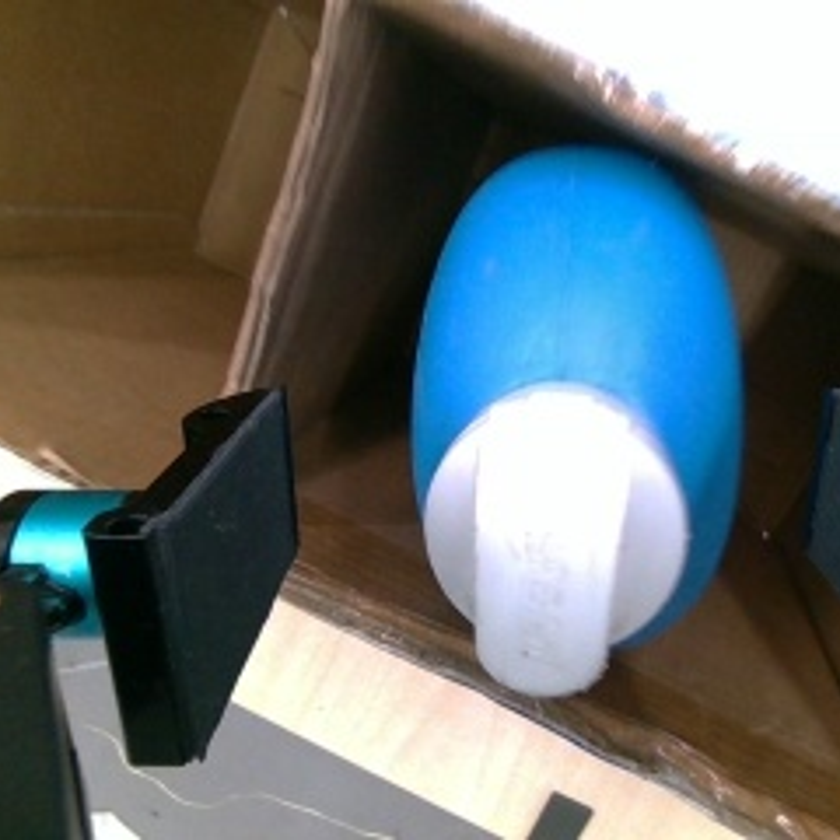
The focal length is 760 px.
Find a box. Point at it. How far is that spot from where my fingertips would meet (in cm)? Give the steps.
Where the fingertips would meet: pixel (551, 470), depth ≈ 11.4 cm
Box: pixel (103, 215), depth ≈ 23.7 cm
Ahead = object depth - fingertip depth = 23.7 - 11.4 = 12.3 cm
Right of the fingertips ≈ -13.0 cm
Down from the fingertips ≈ -7.2 cm
Distance = sqrt(ahead^2 + right^2 + down^2) = sqrt(12.3^2 + (-13.0)^2 + (-7.2)^2) = 19.3 cm
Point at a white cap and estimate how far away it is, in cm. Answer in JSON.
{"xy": [554, 509], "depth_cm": 9.3}
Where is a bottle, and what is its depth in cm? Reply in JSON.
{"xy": [575, 432], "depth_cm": 9.3}
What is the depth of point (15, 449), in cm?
13.5
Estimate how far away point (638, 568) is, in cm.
10.2
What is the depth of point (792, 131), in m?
0.251
